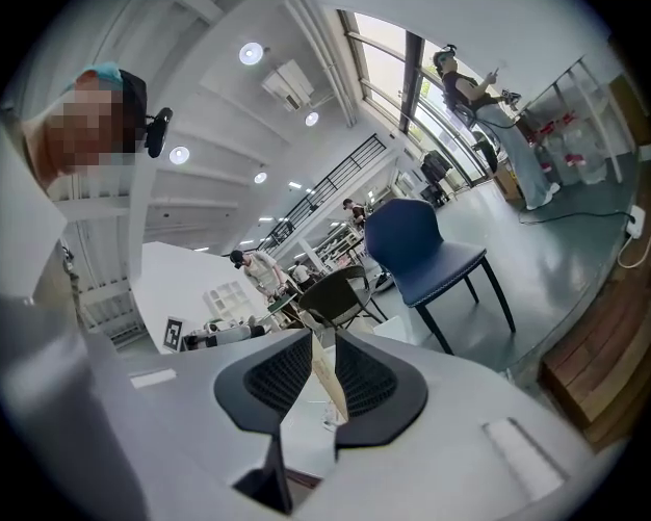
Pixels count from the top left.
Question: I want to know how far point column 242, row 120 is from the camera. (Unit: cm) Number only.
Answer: 365.9

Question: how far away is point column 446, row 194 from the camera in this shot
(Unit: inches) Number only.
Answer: 148.1

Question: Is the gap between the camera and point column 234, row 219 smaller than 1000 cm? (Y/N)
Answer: Y.

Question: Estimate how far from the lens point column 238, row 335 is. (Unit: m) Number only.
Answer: 0.224

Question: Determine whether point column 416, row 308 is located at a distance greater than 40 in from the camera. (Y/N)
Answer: N.

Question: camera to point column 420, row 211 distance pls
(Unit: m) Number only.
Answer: 0.792

